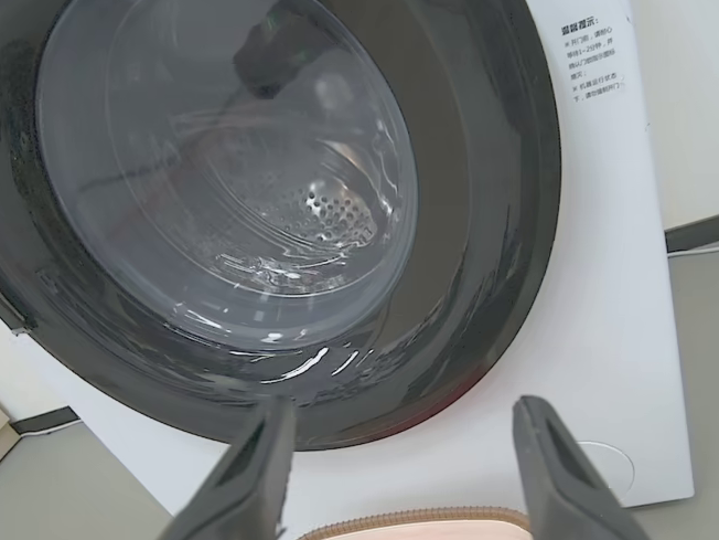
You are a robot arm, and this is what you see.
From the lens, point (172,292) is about 495 millimeters away.
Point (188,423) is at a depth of 505 millimeters.
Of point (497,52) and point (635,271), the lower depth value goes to point (497,52).
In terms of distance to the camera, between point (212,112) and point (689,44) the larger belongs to point (689,44).
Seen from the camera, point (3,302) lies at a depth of 451 millimeters.
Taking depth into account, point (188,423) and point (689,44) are 689 millimeters apart.
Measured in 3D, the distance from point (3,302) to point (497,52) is 419 millimeters.
